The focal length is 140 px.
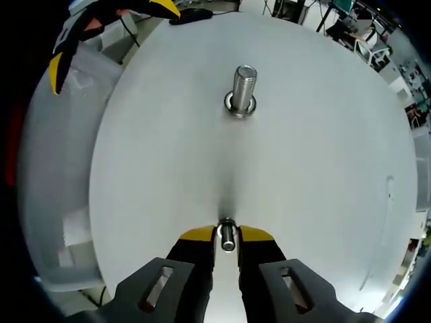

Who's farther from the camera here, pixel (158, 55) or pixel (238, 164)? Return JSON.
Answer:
{"estimate": "pixel (158, 55)"}
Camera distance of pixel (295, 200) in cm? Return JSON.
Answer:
{"estimate_cm": 14.6}
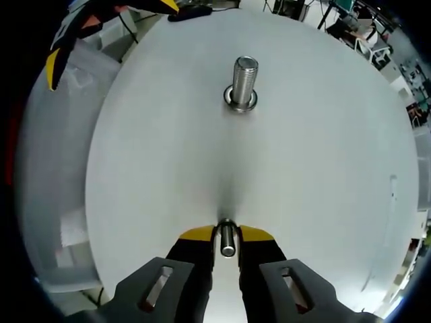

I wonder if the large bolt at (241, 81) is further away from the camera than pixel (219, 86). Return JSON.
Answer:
{"estimate": false}
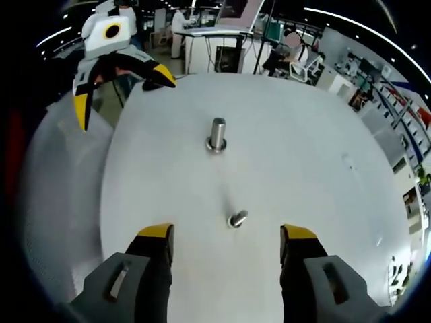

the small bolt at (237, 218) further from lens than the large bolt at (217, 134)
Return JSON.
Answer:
{"estimate": false}
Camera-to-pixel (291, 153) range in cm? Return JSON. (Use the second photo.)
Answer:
{"estimate_cm": 14.5}
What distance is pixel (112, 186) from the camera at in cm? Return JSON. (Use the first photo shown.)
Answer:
{"estimate_cm": 15.3}
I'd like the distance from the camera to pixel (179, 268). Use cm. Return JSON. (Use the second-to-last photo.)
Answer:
{"estimate_cm": 5.4}
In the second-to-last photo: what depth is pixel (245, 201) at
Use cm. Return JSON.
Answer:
{"estimate_cm": 13.8}
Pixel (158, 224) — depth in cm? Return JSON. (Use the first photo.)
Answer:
{"estimate_cm": 14.5}
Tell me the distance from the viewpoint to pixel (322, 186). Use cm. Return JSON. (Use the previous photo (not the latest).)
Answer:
{"estimate_cm": 13.8}
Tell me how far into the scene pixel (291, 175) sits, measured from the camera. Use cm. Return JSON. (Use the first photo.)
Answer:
{"estimate_cm": 15.1}
